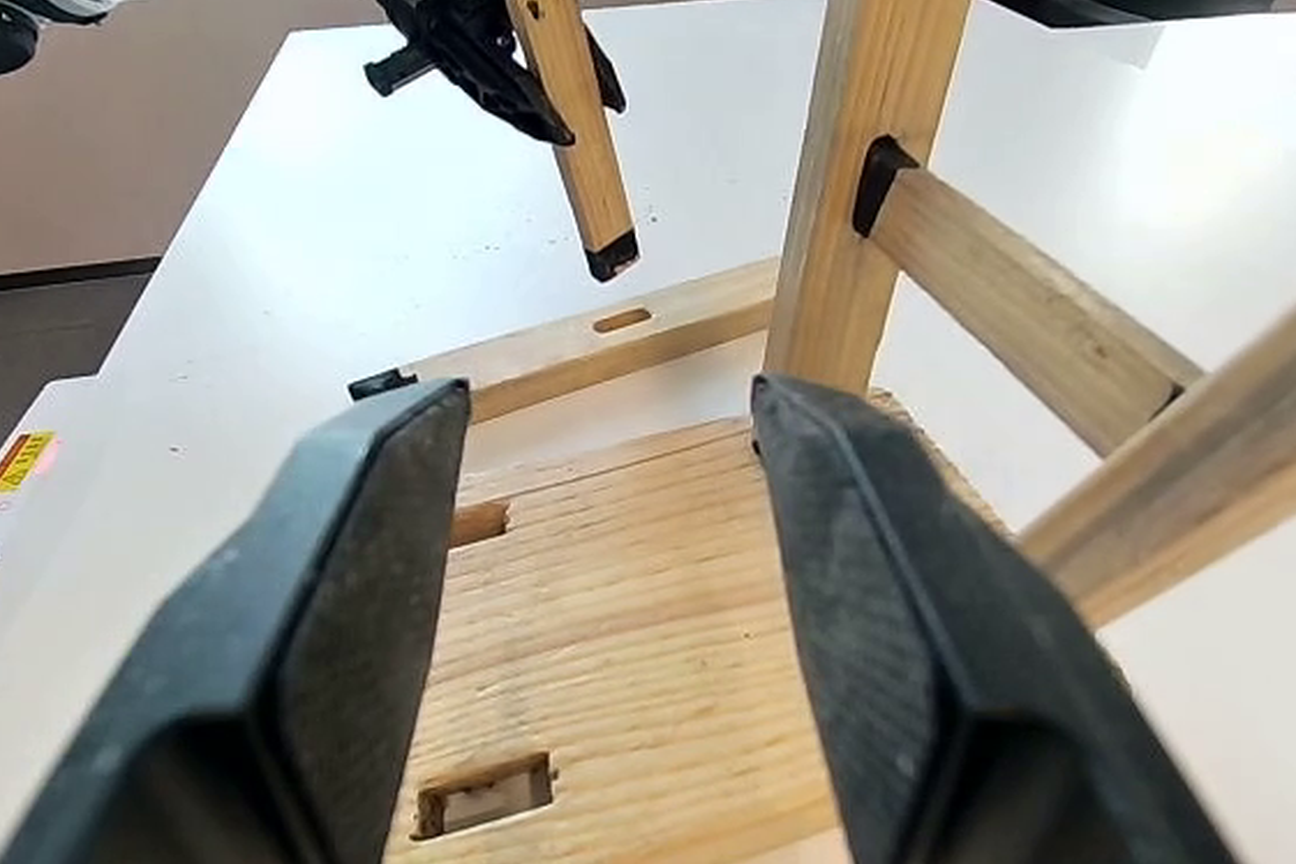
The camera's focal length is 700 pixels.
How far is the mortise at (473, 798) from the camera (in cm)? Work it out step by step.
Physical size ≈ 3.6 cm
Edges: (417, 815), (553, 775)
Size in the image = √((553 − 417)² + (815 − 775)²) = 142 px
Depth = focal length × physical size / size in the image = 700 × 3.6 / 142 = 17.7 cm
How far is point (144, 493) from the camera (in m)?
0.29
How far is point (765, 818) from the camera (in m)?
0.18
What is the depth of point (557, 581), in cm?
22.9
